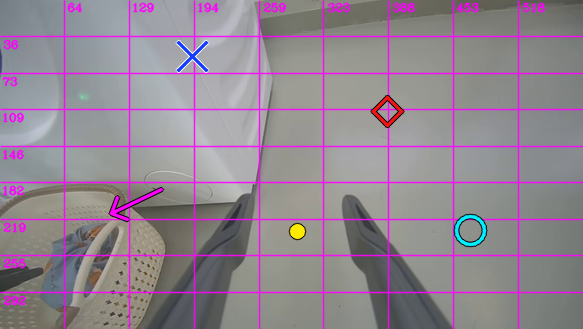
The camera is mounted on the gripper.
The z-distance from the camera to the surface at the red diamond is 0.488 metres.
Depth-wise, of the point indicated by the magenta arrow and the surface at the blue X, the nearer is the surface at the blue X.
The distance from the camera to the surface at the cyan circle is 0.309 metres.
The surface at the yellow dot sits 0.361 metres from the camera.
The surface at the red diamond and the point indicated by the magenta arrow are 0.569 metres apart.
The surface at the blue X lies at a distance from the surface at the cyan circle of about 0.427 metres.
